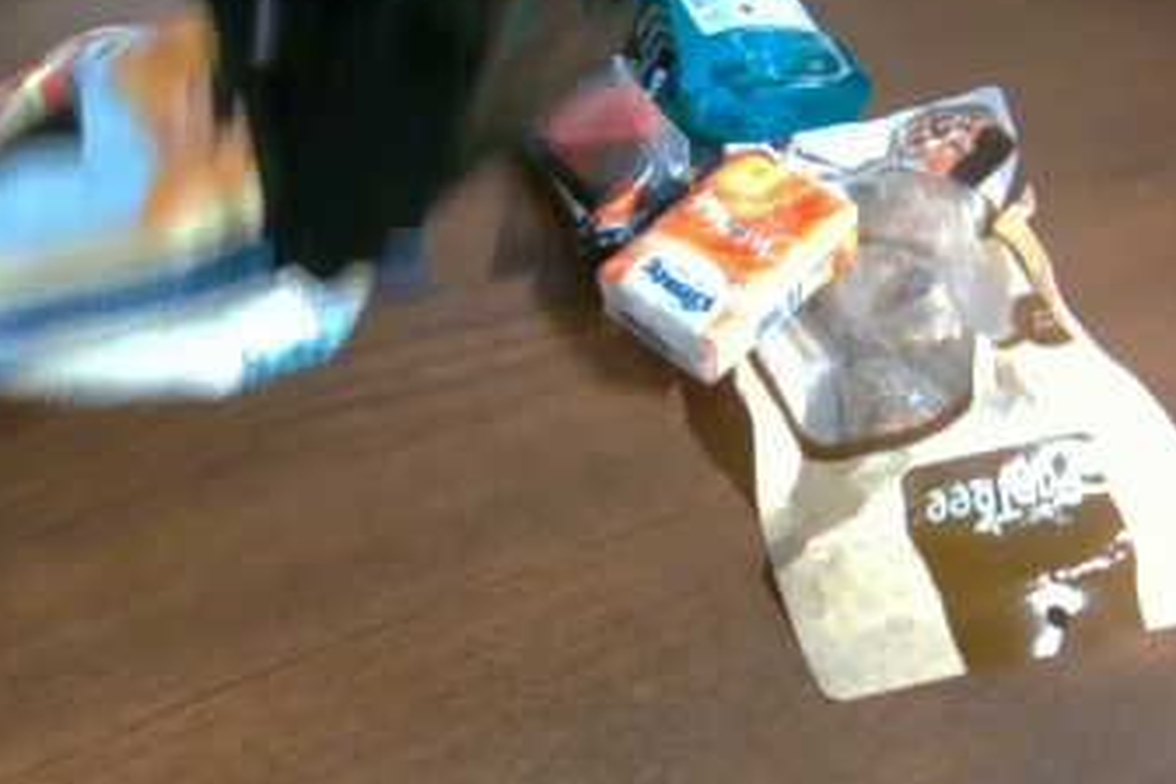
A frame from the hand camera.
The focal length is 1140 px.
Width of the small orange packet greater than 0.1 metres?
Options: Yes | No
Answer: No
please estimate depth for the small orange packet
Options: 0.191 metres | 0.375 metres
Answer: 0.375 metres
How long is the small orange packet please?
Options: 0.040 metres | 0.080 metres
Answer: 0.080 metres
